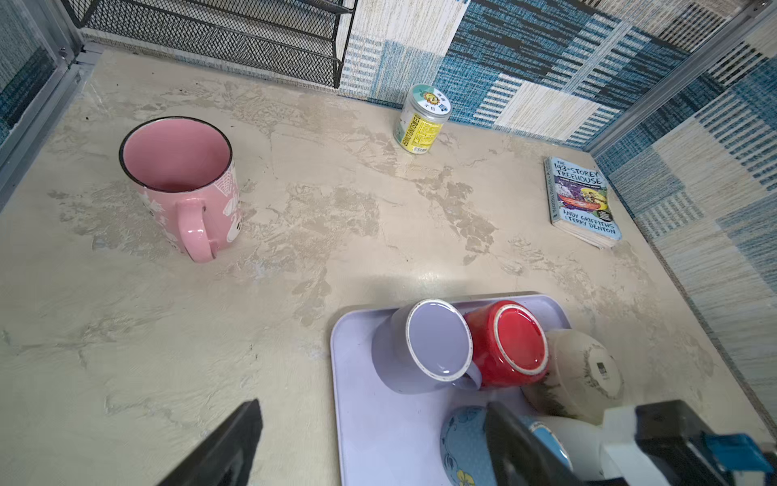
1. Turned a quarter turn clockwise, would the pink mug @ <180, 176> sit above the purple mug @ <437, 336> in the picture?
Yes.
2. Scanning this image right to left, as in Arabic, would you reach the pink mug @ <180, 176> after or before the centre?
After.
